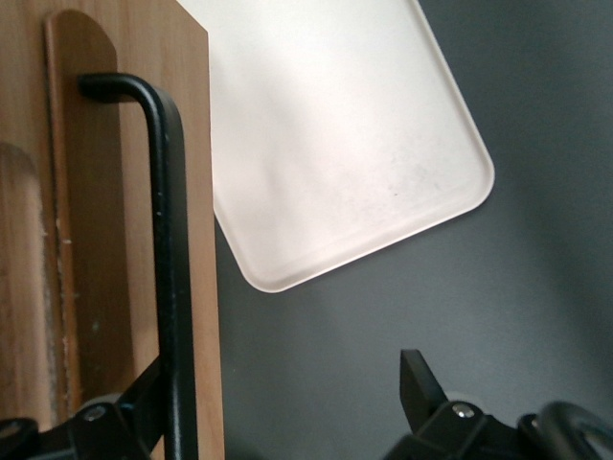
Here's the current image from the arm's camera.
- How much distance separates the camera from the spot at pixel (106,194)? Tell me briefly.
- It's roughly 0.137 metres from the lens.
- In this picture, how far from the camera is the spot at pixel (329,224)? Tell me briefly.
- I'd say 0.383 metres.
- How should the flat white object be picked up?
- Grip it by the rim and keep it level.
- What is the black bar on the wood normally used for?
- It is a handle for gripping and moving the wooden piece it is fixed to.
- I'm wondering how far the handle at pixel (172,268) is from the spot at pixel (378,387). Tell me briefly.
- About 0.327 metres, straight-line.
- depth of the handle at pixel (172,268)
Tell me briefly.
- It's about 0.121 metres away.
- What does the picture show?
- A wooden object with a black handle stands beside a plain white, round-cornered tray-like object on a dark grey surface, with black gripper parts at the bottom edge.
